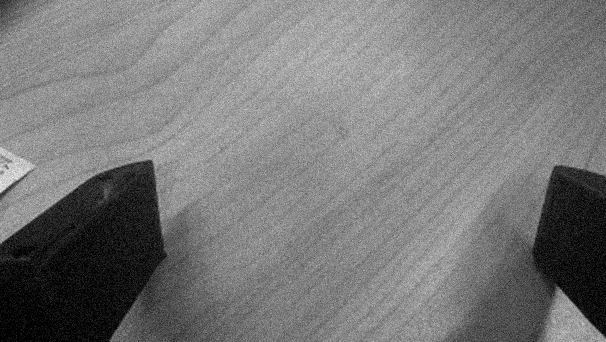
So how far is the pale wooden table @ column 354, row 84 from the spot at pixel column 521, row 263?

about 6.4 cm

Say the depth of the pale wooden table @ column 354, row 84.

about 11.7 cm

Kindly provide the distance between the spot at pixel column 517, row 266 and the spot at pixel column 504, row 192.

about 1.9 cm

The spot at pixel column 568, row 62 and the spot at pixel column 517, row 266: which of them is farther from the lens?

the spot at pixel column 568, row 62

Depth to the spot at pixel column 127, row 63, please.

about 12.2 cm

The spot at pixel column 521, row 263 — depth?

about 9.5 cm

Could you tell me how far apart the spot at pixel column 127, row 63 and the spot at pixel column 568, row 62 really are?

about 13.4 cm

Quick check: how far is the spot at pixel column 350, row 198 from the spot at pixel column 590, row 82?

about 8.2 cm

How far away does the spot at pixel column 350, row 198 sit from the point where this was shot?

about 10.3 cm

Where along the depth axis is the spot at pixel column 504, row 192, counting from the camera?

about 10.3 cm

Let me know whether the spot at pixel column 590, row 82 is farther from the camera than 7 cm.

yes

